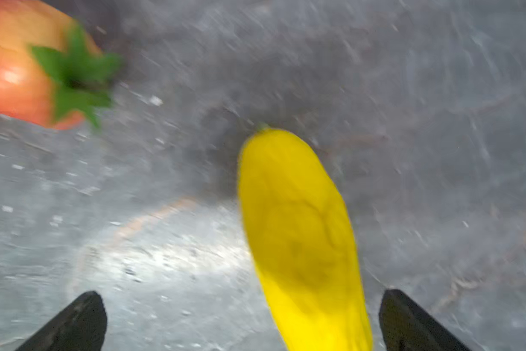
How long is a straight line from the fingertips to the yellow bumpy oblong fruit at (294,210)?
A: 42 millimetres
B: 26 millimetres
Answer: A: 42 millimetres
